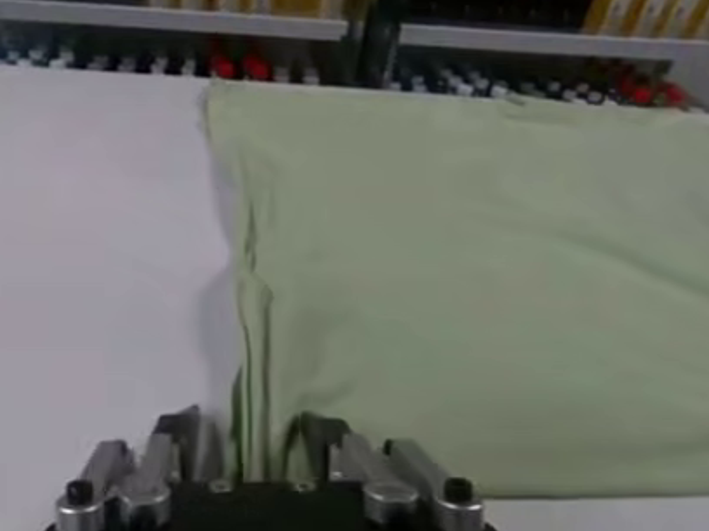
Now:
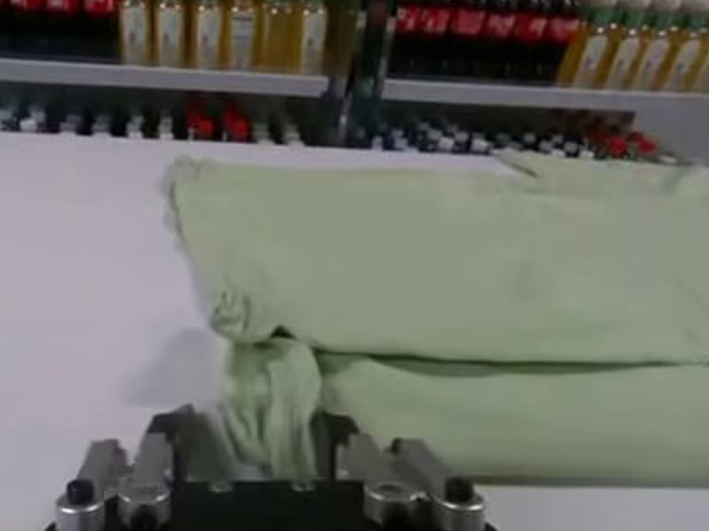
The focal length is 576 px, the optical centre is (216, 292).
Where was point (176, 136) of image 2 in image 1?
[199, 76]
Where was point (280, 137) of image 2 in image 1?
[300, 79]
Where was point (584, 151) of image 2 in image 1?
[608, 101]
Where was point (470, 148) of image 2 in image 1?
[489, 94]
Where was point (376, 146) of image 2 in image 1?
[392, 89]
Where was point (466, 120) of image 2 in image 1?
[491, 68]
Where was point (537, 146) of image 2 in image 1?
[560, 95]
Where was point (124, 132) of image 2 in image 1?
[149, 72]
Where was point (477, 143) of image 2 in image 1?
[496, 89]
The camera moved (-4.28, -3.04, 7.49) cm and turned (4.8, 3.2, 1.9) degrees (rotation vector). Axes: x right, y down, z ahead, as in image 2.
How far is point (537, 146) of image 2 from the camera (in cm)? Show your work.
In image 1: (560, 95)
Lens distortion: small
Without the rotation = (560, 95) rotated by (-4.8, -3.2, -1.9) degrees = (504, 142)
Shift in x = 504 − 537 = -33 px
Pixels from centre = 504 − 216 = 288 px
Depth = (focal length × move right − pixels from centre × move ahead) / shift = (576 × (-4.28) − 288 × 7.49) / (-33) = (-2465.28 − 2157.12) / (-33) = -4622.4 / (-33) = 140.1 cm
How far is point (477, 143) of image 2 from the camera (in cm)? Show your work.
In image 1: (496, 89)
Lens distortion: small
Without the rotation = (496, 89) rotated by (-4.8, -3.2, -1.9) degrees = (445, 138)
Shift in x = 445 − 477 = -32 px
Pixels from centre = 445 − 216 = 229 px
Depth = (focal length × move right − pixels from centre × move ahead) / shift = (576 × (-4.28) − 229 × 7.49) / (-32) = (-2465.28 − 1715.21) / (-32) = -4180.49 / (-32) = 130.6 cm
